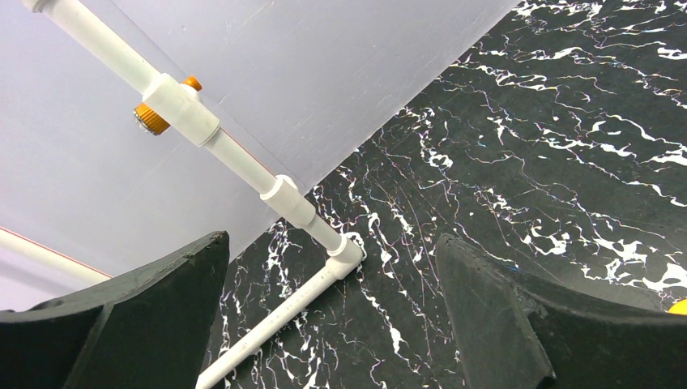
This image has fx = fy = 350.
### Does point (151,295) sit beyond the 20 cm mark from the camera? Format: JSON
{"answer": false}

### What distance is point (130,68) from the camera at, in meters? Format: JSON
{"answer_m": 0.286}

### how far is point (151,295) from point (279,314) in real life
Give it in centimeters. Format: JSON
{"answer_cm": 42.9}

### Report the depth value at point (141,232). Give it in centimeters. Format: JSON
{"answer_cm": 63.1}

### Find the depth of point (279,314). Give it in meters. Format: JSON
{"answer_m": 0.492}

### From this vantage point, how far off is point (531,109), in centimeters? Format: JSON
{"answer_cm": 45.2}

